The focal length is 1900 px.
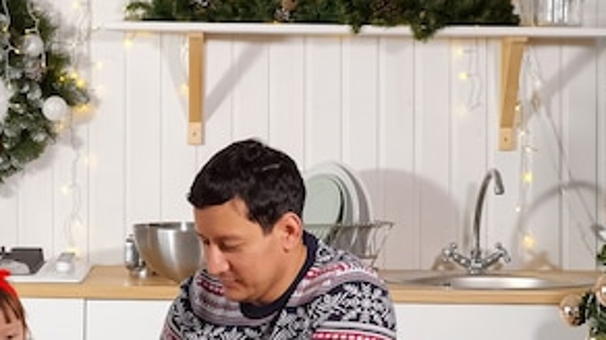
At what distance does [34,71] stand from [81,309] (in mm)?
756

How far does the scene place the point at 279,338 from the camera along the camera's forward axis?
287 centimetres

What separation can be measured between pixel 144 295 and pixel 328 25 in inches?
32.7

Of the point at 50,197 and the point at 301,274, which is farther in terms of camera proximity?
the point at 50,197

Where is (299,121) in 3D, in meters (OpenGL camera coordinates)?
(-0.01, 0.13, -4.99)

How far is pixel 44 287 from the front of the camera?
4.41m

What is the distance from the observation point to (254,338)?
2.89 meters

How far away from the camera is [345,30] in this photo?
4.71m

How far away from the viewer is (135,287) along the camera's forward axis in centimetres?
442

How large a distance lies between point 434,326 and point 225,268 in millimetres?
1695

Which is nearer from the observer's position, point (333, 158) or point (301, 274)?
point (301, 274)

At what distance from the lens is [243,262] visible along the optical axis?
2.81 meters

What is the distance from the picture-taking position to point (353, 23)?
15.4 ft

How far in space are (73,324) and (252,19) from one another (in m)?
0.90

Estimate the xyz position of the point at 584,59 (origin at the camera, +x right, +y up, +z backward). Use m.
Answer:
(0.73, 0.29, -5.04)

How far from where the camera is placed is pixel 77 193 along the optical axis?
498cm

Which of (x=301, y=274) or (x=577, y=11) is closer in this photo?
(x=301, y=274)

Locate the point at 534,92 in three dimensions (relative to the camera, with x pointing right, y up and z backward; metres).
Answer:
(0.61, 0.20, -5.04)

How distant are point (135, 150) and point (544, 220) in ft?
3.58

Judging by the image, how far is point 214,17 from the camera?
186 inches

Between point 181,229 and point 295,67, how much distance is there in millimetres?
575
